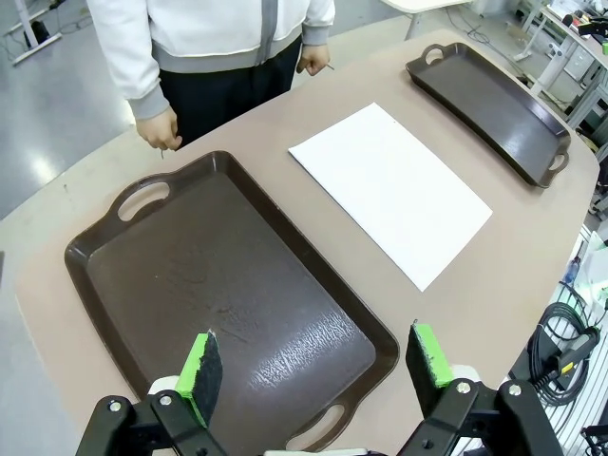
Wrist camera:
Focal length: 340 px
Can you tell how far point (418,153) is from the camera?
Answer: 569 mm
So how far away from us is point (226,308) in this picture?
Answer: 412 mm
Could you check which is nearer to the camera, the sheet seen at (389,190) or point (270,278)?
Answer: Point (270,278)
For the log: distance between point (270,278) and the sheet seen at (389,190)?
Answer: 235 mm
